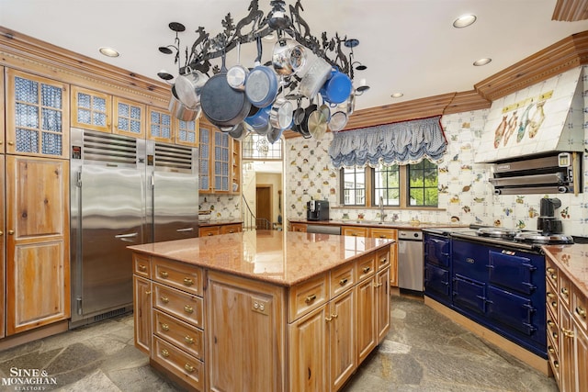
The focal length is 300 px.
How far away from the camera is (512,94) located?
3.30 meters

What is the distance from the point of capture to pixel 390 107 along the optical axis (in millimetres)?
4367

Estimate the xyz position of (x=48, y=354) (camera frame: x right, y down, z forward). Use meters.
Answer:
(-1.98, 1.28, 2.40)

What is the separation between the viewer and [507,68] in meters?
3.08

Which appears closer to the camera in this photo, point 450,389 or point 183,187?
point 450,389

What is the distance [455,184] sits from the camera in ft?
13.3

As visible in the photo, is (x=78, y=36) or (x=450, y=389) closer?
(x=450, y=389)

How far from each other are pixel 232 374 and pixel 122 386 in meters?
0.95

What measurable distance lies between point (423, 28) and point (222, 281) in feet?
7.94

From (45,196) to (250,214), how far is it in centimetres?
635

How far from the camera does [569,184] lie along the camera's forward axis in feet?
8.59

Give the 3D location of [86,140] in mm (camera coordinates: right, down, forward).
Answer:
(-2029, -549, 2918)

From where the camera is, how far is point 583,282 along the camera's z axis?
4.41ft

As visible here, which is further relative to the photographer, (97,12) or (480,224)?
(480,224)

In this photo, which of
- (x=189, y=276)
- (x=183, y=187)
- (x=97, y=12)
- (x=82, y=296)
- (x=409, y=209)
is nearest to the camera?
(x=189, y=276)

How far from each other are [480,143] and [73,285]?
466cm

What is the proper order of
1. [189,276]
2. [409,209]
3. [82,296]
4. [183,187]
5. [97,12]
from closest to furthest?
[189,276]
[97,12]
[82,296]
[183,187]
[409,209]

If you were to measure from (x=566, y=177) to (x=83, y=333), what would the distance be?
459cm

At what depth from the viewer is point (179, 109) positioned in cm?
230

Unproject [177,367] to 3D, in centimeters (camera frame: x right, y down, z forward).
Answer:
(-74, 110, 191)

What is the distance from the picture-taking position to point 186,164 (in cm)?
375

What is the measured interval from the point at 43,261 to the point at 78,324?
2.40ft

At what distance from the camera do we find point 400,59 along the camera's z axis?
2922mm
